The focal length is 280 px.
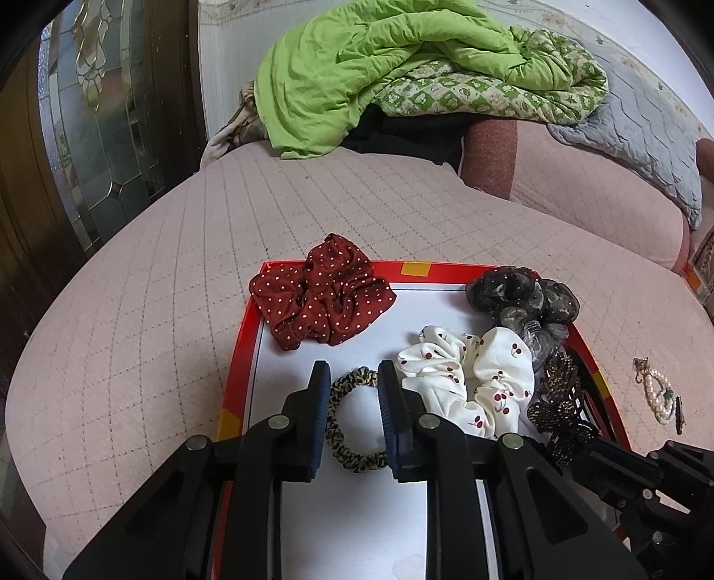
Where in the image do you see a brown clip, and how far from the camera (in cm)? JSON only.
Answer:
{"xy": [557, 410], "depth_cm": 12.8}

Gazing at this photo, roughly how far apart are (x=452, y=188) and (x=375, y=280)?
34.2 centimetres

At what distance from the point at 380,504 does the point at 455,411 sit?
2.55 inches

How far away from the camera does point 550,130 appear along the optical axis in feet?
1.255

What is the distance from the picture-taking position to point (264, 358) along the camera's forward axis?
7.07 inches

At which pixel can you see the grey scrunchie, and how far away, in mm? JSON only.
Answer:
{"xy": [522, 299], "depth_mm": 177}

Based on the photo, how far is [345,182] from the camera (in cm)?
40.3

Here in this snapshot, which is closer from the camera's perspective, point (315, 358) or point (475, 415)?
point (475, 415)

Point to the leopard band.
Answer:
(346, 423)

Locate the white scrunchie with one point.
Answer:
(469, 383)

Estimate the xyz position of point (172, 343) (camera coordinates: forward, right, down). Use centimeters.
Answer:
(18.5, -14.8, 3.6)

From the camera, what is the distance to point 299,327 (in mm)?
151

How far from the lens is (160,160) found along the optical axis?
0.632 meters

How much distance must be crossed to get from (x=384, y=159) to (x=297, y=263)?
0.365m

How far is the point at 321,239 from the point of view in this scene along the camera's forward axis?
0.295 meters

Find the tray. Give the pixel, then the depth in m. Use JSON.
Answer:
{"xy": [236, 362], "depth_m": 0.149}

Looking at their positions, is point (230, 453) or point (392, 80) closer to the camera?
point (230, 453)

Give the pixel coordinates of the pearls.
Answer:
(658, 393)

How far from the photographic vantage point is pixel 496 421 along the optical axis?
11.8 cm

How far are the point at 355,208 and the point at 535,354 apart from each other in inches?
10.93

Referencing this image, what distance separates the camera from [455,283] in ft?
0.786

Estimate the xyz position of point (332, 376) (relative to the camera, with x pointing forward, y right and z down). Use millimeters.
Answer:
(172, -15, 50)

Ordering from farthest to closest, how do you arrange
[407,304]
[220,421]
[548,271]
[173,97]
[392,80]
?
[173,97]
[392,80]
[548,271]
[407,304]
[220,421]
